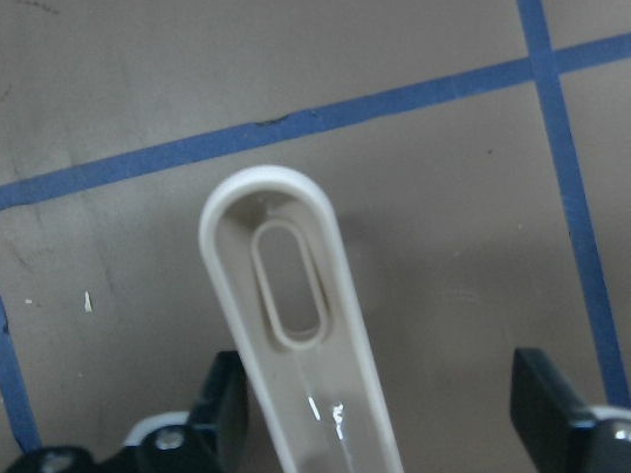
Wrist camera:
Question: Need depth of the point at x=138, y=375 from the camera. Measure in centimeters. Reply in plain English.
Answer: Estimated at 22.4 cm.

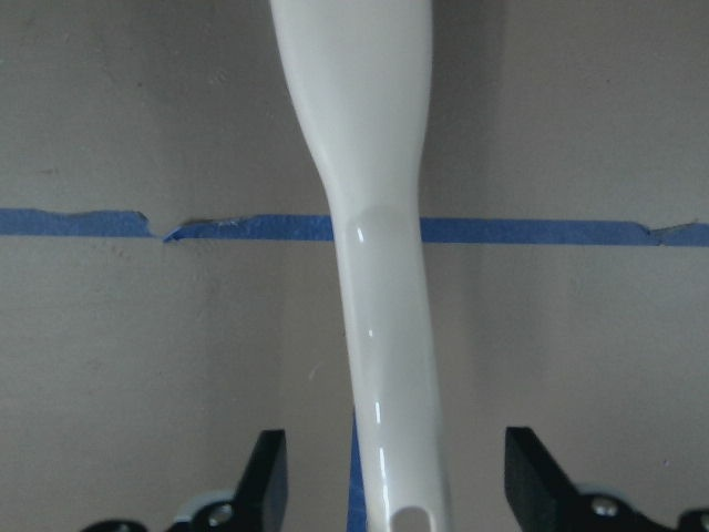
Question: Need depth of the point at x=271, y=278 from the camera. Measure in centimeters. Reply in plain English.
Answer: Estimated at 19.9 cm.

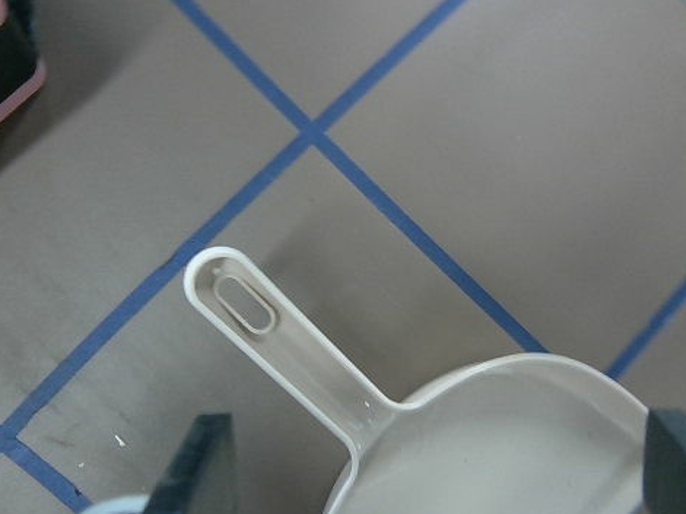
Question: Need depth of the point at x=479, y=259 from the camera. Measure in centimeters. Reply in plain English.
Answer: Estimated at 41.0 cm.

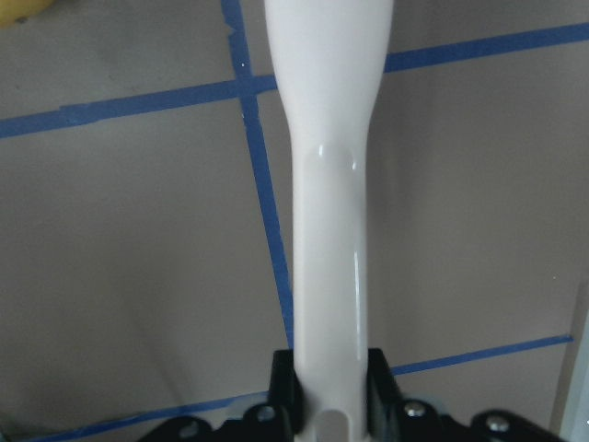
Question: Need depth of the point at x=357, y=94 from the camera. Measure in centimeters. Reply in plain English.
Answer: Estimated at 13.3 cm.

